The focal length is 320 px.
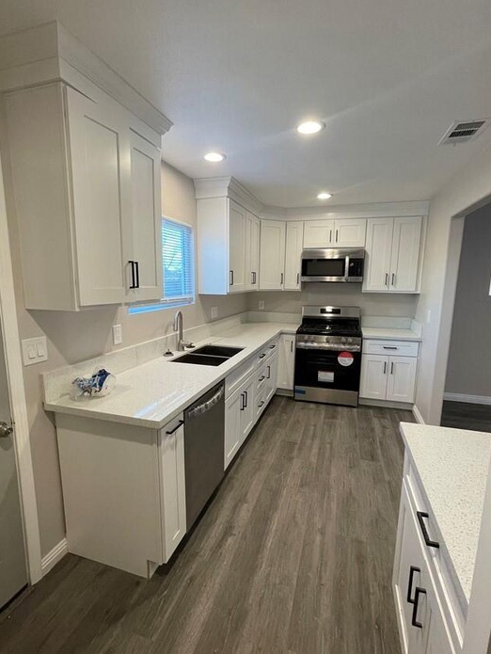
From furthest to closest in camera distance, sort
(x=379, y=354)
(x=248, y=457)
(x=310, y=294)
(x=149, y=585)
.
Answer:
(x=310, y=294) → (x=379, y=354) → (x=248, y=457) → (x=149, y=585)

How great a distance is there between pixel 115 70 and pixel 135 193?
1.82 feet

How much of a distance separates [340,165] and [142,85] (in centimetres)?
170

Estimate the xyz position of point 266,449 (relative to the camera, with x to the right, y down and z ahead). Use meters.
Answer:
(0.20, 1.17, 3.00)

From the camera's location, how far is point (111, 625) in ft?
4.67

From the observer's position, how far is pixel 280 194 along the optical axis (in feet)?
12.2

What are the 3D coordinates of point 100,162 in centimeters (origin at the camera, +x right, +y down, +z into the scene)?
(-70, -79, 156)

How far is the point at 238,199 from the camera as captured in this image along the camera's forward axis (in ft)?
11.5

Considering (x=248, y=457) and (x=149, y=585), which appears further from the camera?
(x=248, y=457)

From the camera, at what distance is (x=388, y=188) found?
3424 mm

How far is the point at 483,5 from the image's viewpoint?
3.76 ft

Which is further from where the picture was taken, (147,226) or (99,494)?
(147,226)

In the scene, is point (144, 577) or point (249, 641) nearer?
point (249, 641)

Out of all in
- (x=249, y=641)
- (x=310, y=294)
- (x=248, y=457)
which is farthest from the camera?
(x=310, y=294)

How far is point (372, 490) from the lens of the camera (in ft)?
7.97

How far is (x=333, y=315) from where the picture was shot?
467cm

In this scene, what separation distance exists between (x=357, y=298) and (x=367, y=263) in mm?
581

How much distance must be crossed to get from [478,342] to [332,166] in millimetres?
3213

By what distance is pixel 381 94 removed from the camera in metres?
1.69

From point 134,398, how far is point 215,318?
2.15 m

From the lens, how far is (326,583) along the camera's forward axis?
166cm

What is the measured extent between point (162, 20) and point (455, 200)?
2743 millimetres

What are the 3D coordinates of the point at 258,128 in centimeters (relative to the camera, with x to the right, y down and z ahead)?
(8, -125, 206)
